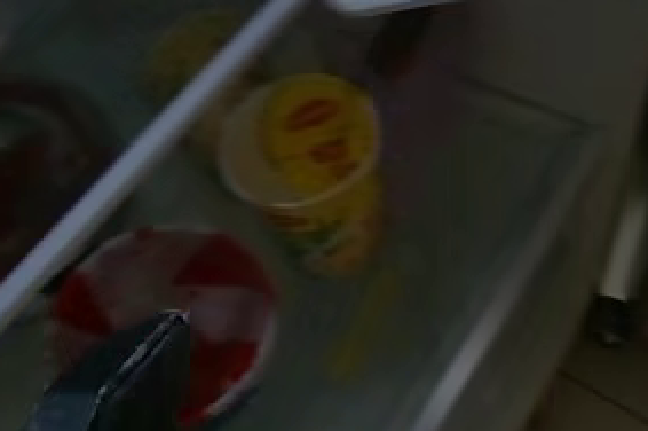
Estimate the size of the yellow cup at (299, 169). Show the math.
Physical size: about 10.3 cm
Opposite edges: (299, 76), (299, 260)
Apparent size = 260 - 76 = 184 px
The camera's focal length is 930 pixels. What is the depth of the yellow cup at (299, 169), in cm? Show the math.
Depth = focal length * physical size / apparent size = 930 * 10.3 / 184 = 52.1 cm
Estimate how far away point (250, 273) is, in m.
0.485
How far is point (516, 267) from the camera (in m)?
0.572
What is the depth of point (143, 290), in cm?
48.6
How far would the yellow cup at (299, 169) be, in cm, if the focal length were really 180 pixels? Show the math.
Depth = focal length * physical size / apparent size = 180 * 10.3 / 184 = 10.1 cm
